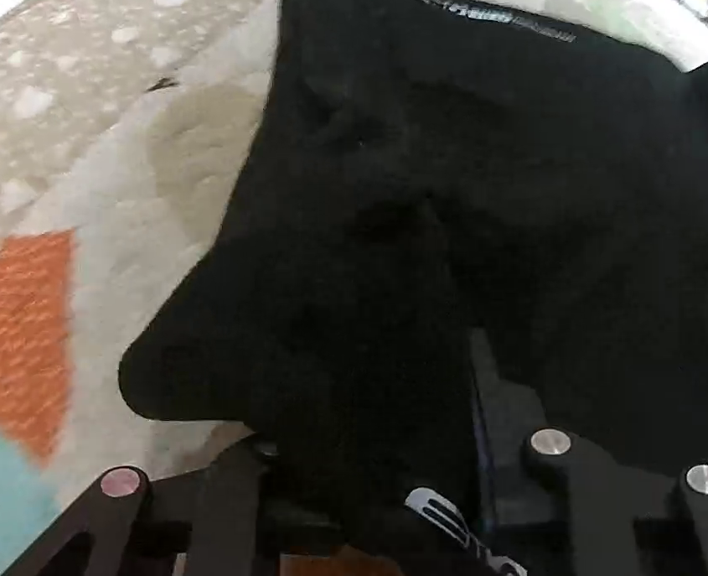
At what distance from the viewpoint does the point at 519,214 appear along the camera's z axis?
0.197 m

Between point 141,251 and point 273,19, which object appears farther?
point 273,19

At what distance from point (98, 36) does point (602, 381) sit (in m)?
0.257

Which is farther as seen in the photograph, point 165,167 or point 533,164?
point 533,164

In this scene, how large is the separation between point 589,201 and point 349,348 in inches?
5.55

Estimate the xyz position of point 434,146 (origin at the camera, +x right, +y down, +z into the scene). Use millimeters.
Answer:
(33, -58, 205)

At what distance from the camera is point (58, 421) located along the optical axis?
13.2 centimetres

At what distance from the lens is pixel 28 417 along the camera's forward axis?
0.129m

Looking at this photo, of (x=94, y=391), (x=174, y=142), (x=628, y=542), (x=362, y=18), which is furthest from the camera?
(x=362, y=18)

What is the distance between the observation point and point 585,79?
0.865 feet

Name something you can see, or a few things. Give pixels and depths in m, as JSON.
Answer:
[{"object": "patterned quilt", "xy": [19, 131], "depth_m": 0.167}]

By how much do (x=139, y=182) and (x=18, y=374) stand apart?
8.2 centimetres

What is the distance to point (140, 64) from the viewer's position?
0.653 ft

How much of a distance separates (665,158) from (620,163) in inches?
1.89

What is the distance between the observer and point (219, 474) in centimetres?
8.2

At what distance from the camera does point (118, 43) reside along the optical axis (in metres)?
0.200

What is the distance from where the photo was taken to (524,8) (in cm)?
32.2

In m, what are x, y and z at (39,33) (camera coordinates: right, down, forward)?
(-0.152, -0.110, 0.188)
